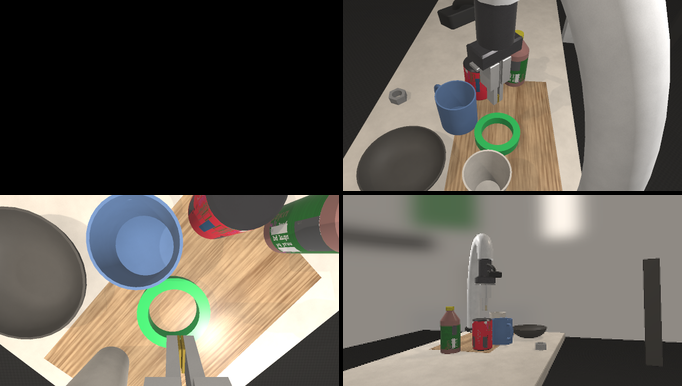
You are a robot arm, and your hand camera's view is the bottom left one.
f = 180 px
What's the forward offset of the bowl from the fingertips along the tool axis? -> 4.7 inches or so.
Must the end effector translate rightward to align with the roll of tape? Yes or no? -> Yes
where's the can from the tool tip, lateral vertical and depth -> 1.8 inches to the right, 4.4 inches up and 1.0 inches forward, relative to the hand.
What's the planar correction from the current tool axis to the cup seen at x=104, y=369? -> Adjust 3.6 inches to the left and 2.7 inches down.
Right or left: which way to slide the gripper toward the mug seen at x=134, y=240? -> The mug seen at x=134, y=240? left.
